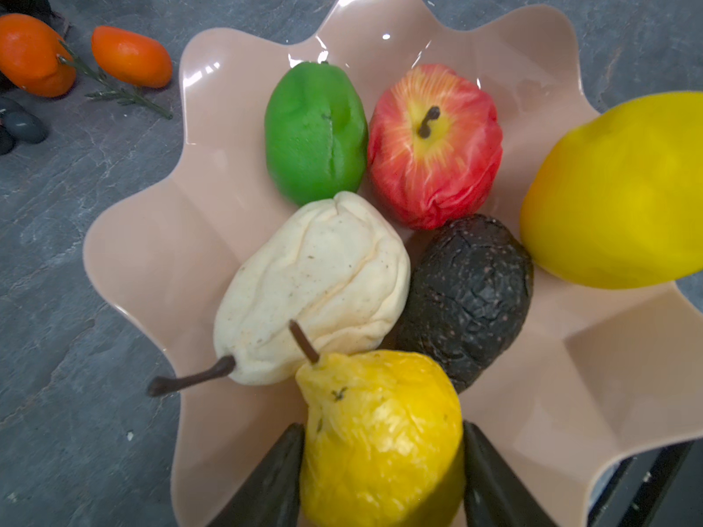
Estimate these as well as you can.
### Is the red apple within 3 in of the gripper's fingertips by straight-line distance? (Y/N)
N

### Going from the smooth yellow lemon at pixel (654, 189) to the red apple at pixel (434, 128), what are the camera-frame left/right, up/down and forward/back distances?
2.5 in left, 1.4 in up, 1.5 in forward

